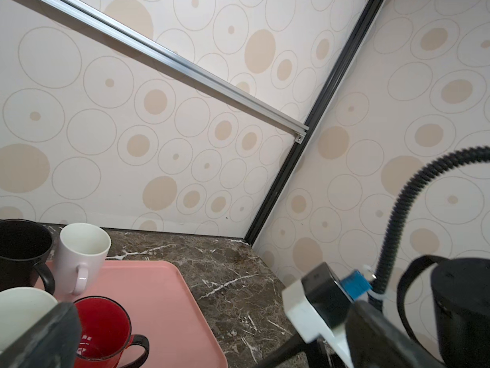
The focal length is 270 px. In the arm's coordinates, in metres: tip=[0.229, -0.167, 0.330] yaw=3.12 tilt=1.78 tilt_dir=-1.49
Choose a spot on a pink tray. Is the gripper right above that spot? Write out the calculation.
Pink tray: pixel (186, 365)
Where the gripper would land: below the picture
Gap right in the picture ~ 0.109 m
Gap up in the picture ~ 0.279 m
Picture right, in the arm's axes = (cos(yaw), sin(yaw)) = (cos(3.12), sin(3.12)) = (-1.000, 0.022)
Picture up, in the arm's axes = (-sin(yaw), cos(yaw)) = (-0.022, -1.000)
Move = gap right * picture right + gap up * picture up = 0.109 * (-1.000, 0.022) + 0.279 * (-0.022, -1.000) = (-0.115, -0.277) m
Goal = tip + move = (0.229, -0.167) + (-0.115, -0.277) = (0.114, -0.444) m
Distance to move = sqrt((-0.115)**2 + (-0.277)**2) = 0.300 m
Lined up (within 0.02 m)? 0.300 >= 0.02, so no
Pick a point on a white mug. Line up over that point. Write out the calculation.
White mug: pixel (71, 280)
Where the gripper would land: below the picture
Gap right in the picture ~ -0.113 m
Gap up in the picture ~ 0.288 m
Picture right, in the arm's axes = (cos(yaw), sin(yaw)) = (cos(3.12), sin(3.12)) = (-1.000, 0.022)
Picture up, in the arm's axes = (-sin(yaw), cos(yaw)) = (-0.022, -1.000)
Move = gap right * picture right + gap up * picture up = -0.113 * (-1.000, 0.022) + 0.288 * (-0.022, -1.000) = (0.107, -0.290) m
Goal = tip + move = (0.229, -0.167) + (0.107, -0.290) = (0.336, -0.457) m
Distance to move = sqrt(0.107**2 + (-0.290)**2) = 0.309 m
Lined up to begin with (within 0.02 m)? 0.309 >= 0.02, so no
